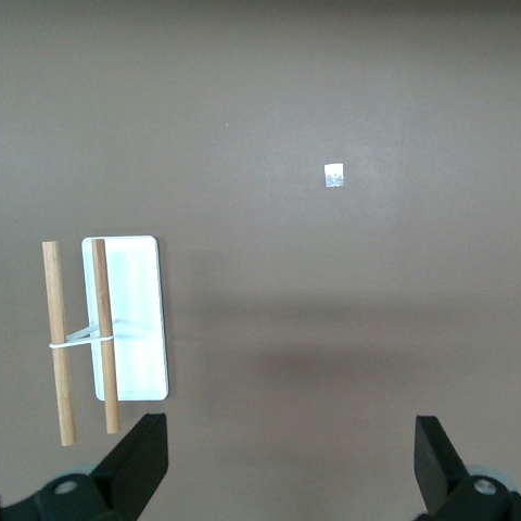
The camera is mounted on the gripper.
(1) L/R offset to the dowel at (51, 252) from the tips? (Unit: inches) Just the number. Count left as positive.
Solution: 11
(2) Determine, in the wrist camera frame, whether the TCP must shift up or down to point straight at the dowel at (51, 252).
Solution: up
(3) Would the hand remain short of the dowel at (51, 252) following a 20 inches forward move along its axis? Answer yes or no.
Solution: No.
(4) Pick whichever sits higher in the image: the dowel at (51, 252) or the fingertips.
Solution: The dowel at (51, 252).
